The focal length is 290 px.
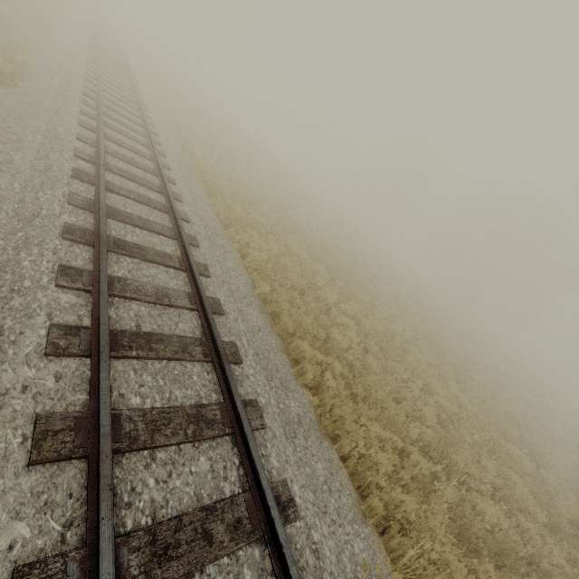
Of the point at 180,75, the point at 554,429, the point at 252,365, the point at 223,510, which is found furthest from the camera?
the point at 180,75

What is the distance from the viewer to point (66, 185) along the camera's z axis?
540 cm

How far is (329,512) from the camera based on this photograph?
12.6 feet

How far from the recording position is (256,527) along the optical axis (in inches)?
116

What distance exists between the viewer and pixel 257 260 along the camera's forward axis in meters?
9.02

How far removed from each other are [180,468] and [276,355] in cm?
289

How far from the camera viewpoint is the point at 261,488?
3143 millimetres

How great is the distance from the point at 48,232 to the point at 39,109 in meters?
5.55

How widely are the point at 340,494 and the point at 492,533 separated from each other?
4.85m

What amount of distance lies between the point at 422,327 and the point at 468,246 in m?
33.5

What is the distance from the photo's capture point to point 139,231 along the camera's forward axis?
227 inches

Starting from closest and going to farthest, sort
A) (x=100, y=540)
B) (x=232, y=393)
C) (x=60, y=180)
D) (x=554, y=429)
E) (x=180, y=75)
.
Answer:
(x=100, y=540) < (x=232, y=393) < (x=60, y=180) < (x=554, y=429) < (x=180, y=75)

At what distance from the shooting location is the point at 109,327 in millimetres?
3430

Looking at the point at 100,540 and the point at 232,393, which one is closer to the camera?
the point at 100,540

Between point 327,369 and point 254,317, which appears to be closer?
point 254,317

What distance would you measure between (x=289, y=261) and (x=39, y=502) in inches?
370

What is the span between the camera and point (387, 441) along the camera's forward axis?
6.44 metres

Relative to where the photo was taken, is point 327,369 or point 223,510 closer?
point 223,510

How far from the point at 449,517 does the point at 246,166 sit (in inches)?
794
